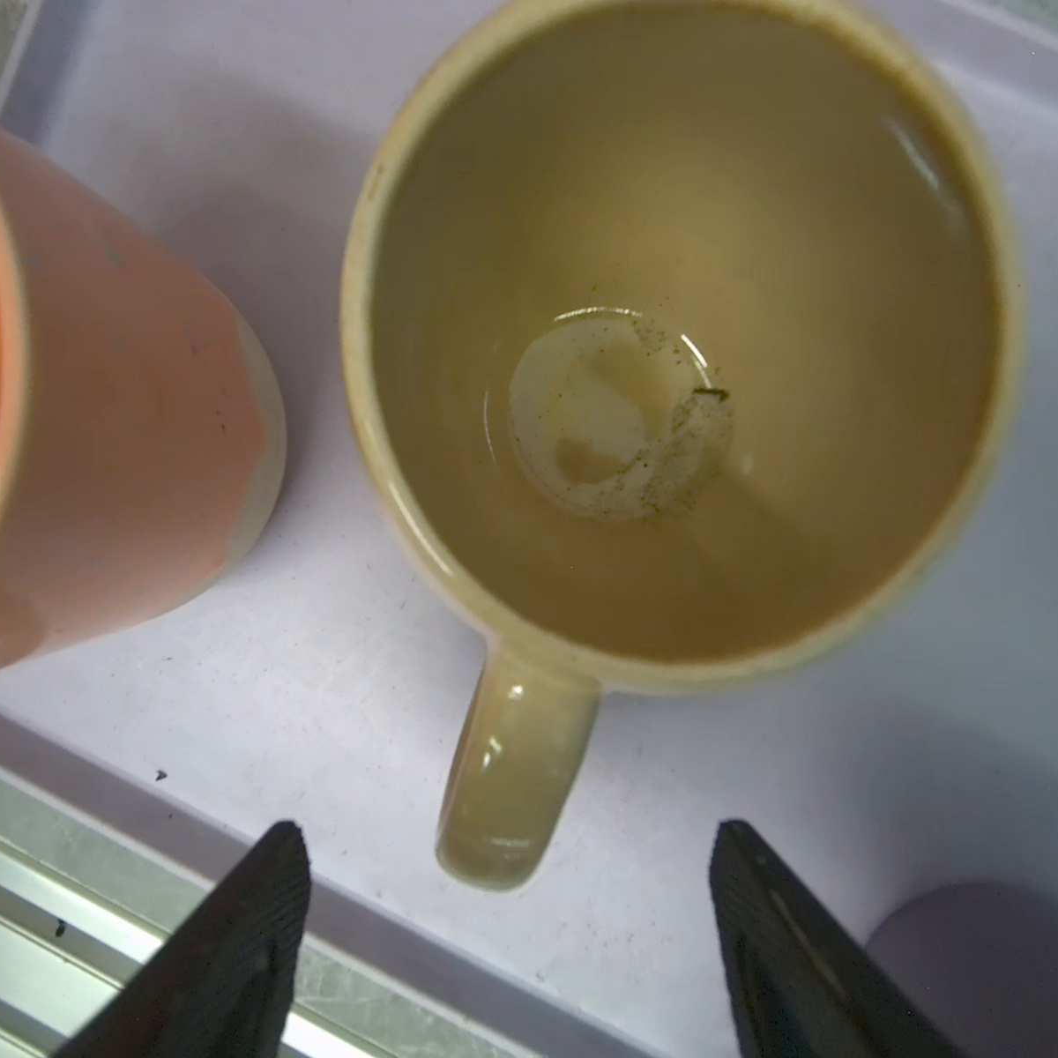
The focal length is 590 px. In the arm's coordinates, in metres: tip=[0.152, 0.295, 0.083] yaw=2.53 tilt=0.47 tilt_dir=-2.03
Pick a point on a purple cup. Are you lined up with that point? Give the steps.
Purple cup: at (1011, 961)
Where the gripper would land: (513, 855)
Offset right in the picture ≈ 0.106 m
Offset up in the picture ≈ -0.040 m
Picture right, in the arm's axes = (cos(yaw), sin(yaw)) = (cos(2.53), sin(2.53)) = (-0.819, 0.574)
Picture up, in the arm's axes = (-sin(yaw), cos(yaw)) = (-0.574, -0.819)
Move = offset right · picture right + offset up · picture up = 0.106 · (-0.819, 0.574) + (-0.040) · (-0.574, -0.819) = (-0.064, 0.094) m
Goal = tip + move = (0.152, 0.295) + (-0.064, 0.094) = (0.088, 0.389) m
Distance to move = √((-0.064)² + 0.094²) = 0.114 m
Lined up (within 0.02 m)? 0.114 ≥ 0.02, so no
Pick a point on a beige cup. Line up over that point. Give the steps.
Beige cup: at (680, 350)
Where the gripper would land: (513, 855)
Offset right in the picture ≈ 0.036 m
Offset up in the picture ≈ 0.089 m
Picture right, in the arm's axes = (cos(yaw), sin(yaw)) = (cos(2.53), sin(2.53)) = (-0.819, 0.574)
Picture up, in the arm's axes = (-sin(yaw), cos(yaw)) = (-0.574, -0.819)
Move = offset right · picture right + offset up · picture up = 0.036 · (-0.819, 0.574) + 0.089 · (-0.574, -0.819) = (-0.081, -0.052) m
Goal = tip + move = (0.152, 0.295) + (-0.081, -0.052) = (0.071, 0.243) m
Distance to move = √((-0.081)² + (-0.052)²) = 0.096 m
Already lined up (within 0.02 m)? 0.096 ≥ 0.02, so no
